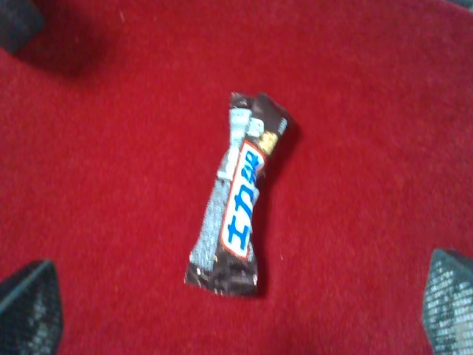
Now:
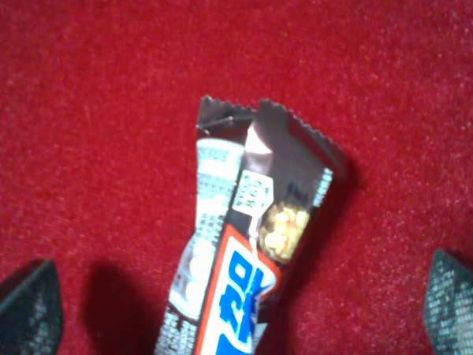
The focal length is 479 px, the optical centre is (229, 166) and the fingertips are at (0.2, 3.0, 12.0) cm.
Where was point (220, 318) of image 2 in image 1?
[241, 178]
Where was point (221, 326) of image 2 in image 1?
[241, 181]
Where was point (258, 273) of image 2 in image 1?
[257, 158]
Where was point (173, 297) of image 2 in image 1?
[219, 174]
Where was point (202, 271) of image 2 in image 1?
[234, 159]
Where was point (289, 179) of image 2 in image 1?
[269, 122]
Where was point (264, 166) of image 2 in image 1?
[259, 116]
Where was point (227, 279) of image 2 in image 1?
[244, 161]
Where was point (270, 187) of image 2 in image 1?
[262, 124]
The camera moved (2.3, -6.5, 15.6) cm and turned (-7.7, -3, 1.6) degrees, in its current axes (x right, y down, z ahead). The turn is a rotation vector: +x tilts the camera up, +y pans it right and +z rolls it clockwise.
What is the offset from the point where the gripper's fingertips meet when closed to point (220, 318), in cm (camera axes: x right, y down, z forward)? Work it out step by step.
Same point in image 1: (241, 178)
Lens distortion: small
With the camera's turn undone = (241, 178) rotated by (7.7, 3, -1.6) degrees = (266, 113)
Shift in y = 113 − 318 = -205 px
Pixels from centre = 113 − 166 = -53 px
Depth = (focal length × move down − pixels from centre × move ahead) / shift = (479 × (-6.5) − (-53) × 15.6) / (-205) = (-3113.5 − (-826.8)) / (-205) = -2286.7 / (-205) = 11.2 cm
Right of the camera = (x − centre x) × depth / focal length = (220 − 229) × 11.2 / 479 = -0.2 cm
Down from the camera = (y − centre y) × depth / focal length = (318 − 166) × 11.2 / 479 = 3.6 cm
Offset = (right, down, depth) − fingertips = (-0.2, 3.6, 11.2) − (0.2, 3.0, 12.0) = (-0.4, 0.6, -0.8) cm
Between the fingers? yes
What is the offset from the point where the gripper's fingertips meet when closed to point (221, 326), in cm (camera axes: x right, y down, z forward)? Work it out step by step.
Same point in image 1: (241, 181)
Lens distortion: small
With the camera's turn undone = (241, 181) rotated by (7.7, 3, -1.6) degrees = (266, 116)
Shift in y = 116 − 326 = -210 px
Pixels from centre = 116 − 166 = -50 px
Depth = (focal length × move down − pixels from centre × move ahead) / shift = (479 × (-6.5) − (-50) × 15.6) / (-210) = (-3113.5 − (-780)) / (-210) = -2333.5 / (-210) = 11.1 cm
Right of the camera = (x − centre x) × depth / focal length = (221 − 229) × 11.1 / 479 = -0.2 cm
Down from the camera = (y − centre y) × depth / focal length = (326 − 166) × 11.1 / 479 = 3.7 cm
Offset = (right, down, depth) − fingertips = (-0.2, 3.7, 11.1) − (0.2, 3.0, 12.0) = (-0.4, 0.7, -0.9) cm
Between the fingers? yes
